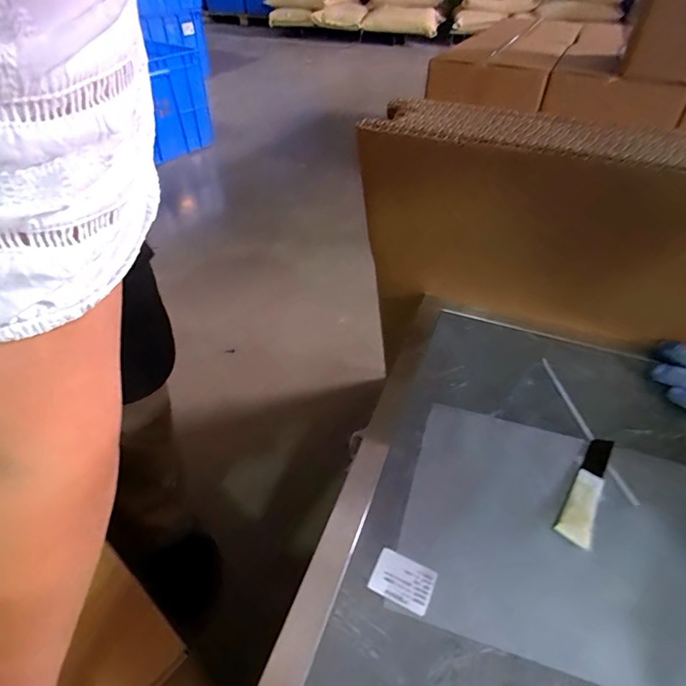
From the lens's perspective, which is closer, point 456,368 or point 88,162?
point 88,162

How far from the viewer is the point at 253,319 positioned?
4.948ft

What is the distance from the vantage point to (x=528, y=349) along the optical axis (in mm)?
475

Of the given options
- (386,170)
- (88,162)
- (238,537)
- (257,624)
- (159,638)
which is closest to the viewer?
(88,162)

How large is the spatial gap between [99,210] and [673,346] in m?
0.53

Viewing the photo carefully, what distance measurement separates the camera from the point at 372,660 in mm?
274

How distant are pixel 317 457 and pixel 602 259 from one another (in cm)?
62.7

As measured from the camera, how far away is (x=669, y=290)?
1.440 ft

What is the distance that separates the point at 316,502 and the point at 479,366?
506 millimetres

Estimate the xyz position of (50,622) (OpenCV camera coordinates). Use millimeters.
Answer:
(-158, 150, 242)

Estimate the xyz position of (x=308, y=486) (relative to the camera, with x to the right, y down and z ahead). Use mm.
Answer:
(-65, 273, 859)

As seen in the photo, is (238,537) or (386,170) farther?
(238,537)

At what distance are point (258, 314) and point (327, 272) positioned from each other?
0.28m

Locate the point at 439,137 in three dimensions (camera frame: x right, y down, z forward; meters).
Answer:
(0.076, -0.160, 0.351)

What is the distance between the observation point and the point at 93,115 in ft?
0.46

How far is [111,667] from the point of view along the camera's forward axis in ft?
1.14

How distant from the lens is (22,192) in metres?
0.14

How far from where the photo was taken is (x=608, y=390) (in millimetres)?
438

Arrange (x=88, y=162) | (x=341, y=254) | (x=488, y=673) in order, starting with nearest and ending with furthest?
(x=88, y=162)
(x=488, y=673)
(x=341, y=254)

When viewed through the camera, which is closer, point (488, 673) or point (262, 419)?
point (488, 673)

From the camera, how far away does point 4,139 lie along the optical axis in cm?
12.7

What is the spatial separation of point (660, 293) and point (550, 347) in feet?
0.37

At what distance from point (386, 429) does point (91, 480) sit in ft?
0.81
